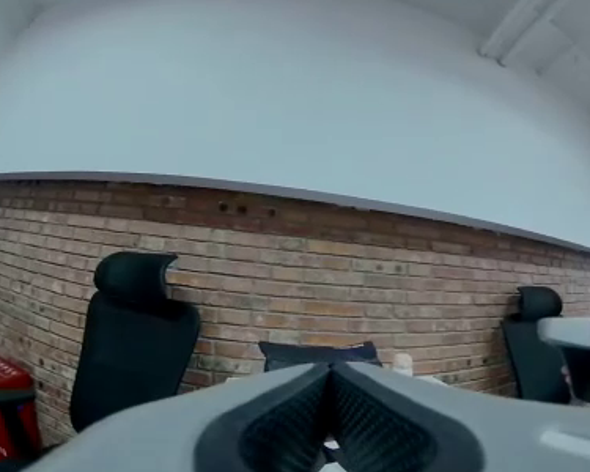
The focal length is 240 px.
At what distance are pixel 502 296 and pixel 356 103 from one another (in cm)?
116.6

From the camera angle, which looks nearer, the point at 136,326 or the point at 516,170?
the point at 136,326

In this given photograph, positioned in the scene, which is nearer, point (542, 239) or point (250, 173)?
point (250, 173)

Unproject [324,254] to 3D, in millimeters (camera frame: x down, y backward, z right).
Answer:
(70, -905, 114)

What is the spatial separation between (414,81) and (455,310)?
112.3 cm

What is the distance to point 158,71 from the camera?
2.983 feet

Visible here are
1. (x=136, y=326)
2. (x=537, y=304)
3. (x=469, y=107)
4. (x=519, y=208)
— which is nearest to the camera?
(x=136, y=326)

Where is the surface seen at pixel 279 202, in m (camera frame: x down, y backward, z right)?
(-0.135, -0.947, -0.063)

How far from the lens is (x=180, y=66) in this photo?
91.7cm

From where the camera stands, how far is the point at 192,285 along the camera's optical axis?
852mm

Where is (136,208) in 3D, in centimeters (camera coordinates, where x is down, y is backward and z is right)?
(-11.8, -91.1, -65.6)

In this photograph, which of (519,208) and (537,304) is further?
(519,208)

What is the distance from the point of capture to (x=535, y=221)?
0.851 m

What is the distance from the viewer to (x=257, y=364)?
0.792 meters

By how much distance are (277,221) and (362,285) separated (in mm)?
417

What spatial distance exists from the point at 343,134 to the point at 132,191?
892mm

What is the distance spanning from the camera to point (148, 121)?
2.772 feet

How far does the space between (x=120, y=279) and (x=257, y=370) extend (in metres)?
0.547

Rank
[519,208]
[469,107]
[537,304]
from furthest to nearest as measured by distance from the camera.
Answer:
[469,107] → [519,208] → [537,304]

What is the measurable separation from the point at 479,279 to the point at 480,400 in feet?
3.898

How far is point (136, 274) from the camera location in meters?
0.651

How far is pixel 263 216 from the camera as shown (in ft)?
3.050

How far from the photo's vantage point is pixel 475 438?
0.120 ft
